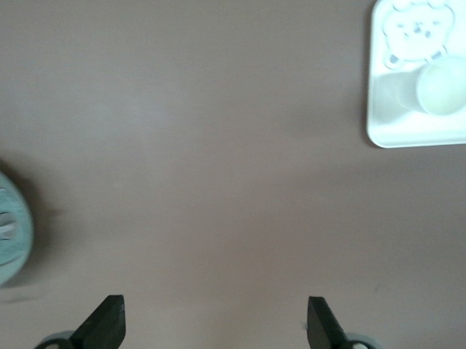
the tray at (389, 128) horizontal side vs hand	right
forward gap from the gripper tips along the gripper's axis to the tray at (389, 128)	34 cm
